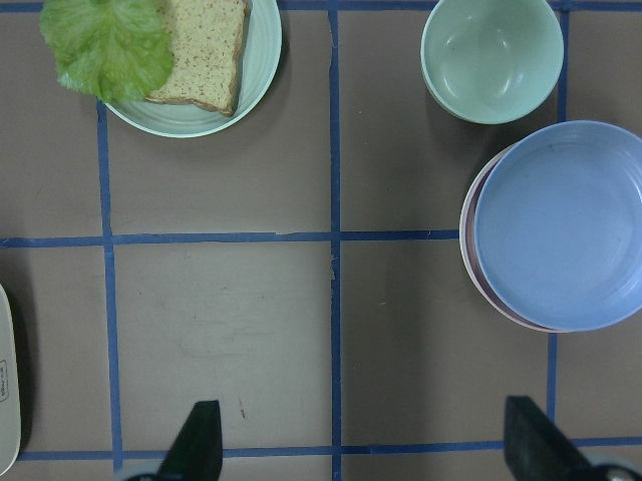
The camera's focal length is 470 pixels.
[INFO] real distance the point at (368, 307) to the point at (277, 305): 100 millimetres.
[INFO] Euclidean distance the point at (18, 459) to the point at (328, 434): 345 millimetres.
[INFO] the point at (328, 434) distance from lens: 519 millimetres.
